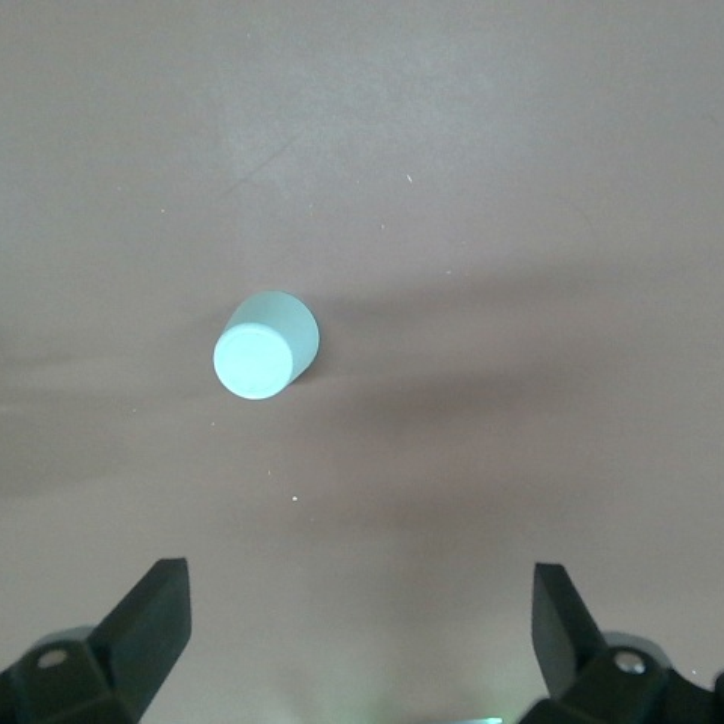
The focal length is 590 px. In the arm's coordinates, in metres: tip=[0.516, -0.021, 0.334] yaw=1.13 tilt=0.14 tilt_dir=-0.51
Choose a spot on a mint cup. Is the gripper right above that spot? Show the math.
Mint cup: pixel (266, 347)
Spot straight below the gripper: (391, 332)
Error right in the picture ~ -0.086 m
Error up in the picture ~ 0.007 m (as if seen from straight overhead; perspective puts the point's pixel below the landing spot)
Picture right, in the arm's axes = (cos(yaw), sin(yaw)) = (cos(1.13), sin(1.13)) = (0.427, 0.904)
Picture up, in the arm's axes = (-sin(yaw), cos(yaw)) = (-0.904, 0.427)
Move = error right * picture right + error up * picture up = -0.086 * (0.427, 0.904) + 0.007 * (-0.904, 0.427) = (-0.043, -0.075) m
New position = tip + move = (0.516, -0.021) + (-0.043, -0.075) = (0.473, -0.096) m
Distance to move = sqrt((-0.043)**2 + (-0.075)**2) = 0.086 m
Lined up (within 0.02 m)? 0.086 >= 0.02, so no
